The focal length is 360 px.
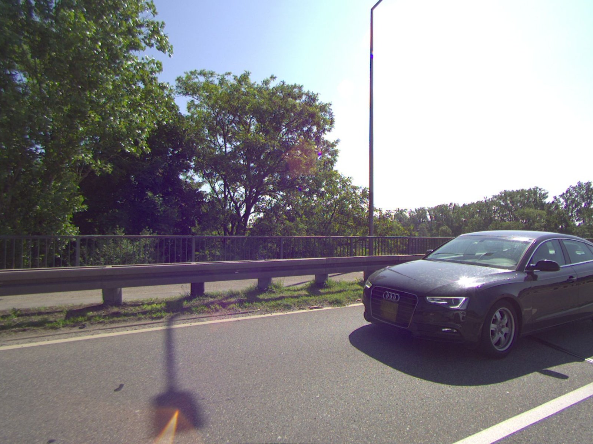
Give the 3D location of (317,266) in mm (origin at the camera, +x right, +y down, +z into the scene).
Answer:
(402, 838, 7129)

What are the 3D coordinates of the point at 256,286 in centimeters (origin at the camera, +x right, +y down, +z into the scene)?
(-75, 116, 677)

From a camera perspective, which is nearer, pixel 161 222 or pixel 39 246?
pixel 39 246

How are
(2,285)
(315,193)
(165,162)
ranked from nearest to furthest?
(2,285), (165,162), (315,193)

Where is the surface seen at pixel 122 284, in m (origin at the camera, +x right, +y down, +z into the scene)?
(-2.57, 0.88, 5.25)

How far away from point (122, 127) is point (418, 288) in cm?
690

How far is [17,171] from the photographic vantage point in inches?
298

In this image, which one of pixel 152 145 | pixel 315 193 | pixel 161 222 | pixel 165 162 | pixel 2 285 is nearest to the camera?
pixel 2 285

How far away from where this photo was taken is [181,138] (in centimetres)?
1252

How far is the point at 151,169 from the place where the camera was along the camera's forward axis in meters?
11.5

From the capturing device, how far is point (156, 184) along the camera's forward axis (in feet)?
39.0

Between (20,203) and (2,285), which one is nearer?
(2,285)

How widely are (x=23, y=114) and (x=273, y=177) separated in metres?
8.50

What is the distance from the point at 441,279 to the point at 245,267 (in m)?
3.16

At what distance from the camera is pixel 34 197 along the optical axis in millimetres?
7828

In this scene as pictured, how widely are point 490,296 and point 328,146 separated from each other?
1322cm

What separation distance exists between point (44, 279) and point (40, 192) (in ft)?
12.3

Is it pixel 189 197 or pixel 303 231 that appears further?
pixel 189 197

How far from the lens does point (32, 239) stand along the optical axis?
764cm

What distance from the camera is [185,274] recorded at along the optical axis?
5.73 m

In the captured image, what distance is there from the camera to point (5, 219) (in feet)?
24.1

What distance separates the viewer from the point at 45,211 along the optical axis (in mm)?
7543

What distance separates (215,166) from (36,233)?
7670 mm
